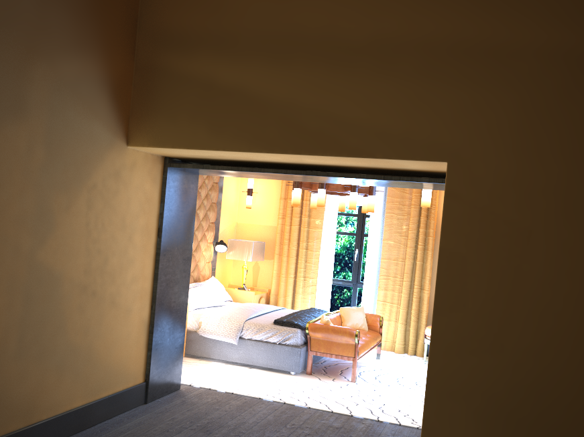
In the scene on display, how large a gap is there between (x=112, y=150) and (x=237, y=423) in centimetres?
243

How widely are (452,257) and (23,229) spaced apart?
277 centimetres

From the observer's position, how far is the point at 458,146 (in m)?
3.92

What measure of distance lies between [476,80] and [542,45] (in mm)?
447

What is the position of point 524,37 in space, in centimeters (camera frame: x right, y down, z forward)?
(149, -116, 382)

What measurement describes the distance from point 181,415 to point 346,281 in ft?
15.4

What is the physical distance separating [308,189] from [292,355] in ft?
6.48

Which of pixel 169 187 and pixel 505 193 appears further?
pixel 169 187

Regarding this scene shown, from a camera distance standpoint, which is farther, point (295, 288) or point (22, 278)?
point (295, 288)

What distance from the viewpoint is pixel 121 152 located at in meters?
4.69

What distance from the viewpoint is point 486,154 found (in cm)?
386

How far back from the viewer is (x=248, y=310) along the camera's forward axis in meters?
7.39

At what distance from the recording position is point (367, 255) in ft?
29.0

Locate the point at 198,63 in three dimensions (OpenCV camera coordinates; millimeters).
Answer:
(-708, -1181, 4591)

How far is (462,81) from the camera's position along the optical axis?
3.94 m

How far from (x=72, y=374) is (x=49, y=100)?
6.40 feet

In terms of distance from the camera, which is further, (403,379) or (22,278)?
(403,379)

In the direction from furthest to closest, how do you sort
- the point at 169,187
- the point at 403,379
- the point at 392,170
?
the point at 403,379
the point at 169,187
the point at 392,170

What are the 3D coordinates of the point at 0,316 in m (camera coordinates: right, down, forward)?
(-1.79, 0.60, 3.67)

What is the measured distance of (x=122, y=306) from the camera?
485 cm

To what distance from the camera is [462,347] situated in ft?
12.6

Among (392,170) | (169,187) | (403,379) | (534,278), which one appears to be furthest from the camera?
(403,379)

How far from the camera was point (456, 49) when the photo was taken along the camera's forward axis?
3.96 m
